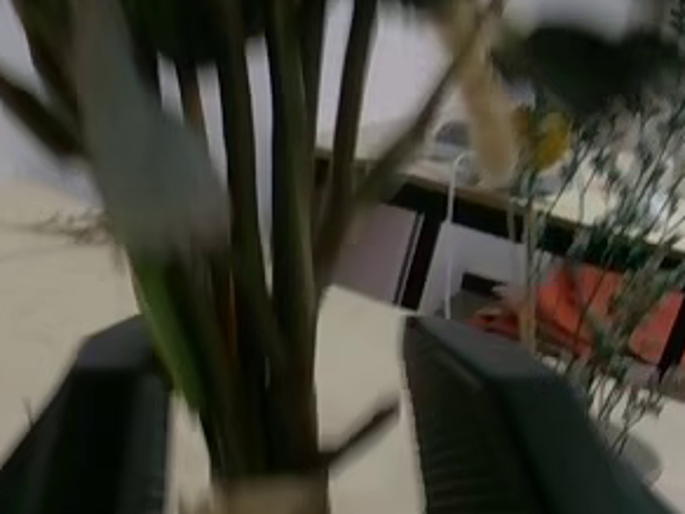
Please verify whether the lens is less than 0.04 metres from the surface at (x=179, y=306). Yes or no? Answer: no
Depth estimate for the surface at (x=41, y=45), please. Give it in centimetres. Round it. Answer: I'd say 8 centimetres.
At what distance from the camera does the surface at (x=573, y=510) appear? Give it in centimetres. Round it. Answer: 7 centimetres.
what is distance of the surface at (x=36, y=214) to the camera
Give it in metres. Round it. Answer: The surface at (x=36, y=214) sits about 0.77 metres away.
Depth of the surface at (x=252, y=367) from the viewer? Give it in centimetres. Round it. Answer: It's 9 centimetres away.
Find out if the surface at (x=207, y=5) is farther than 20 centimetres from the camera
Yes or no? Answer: no
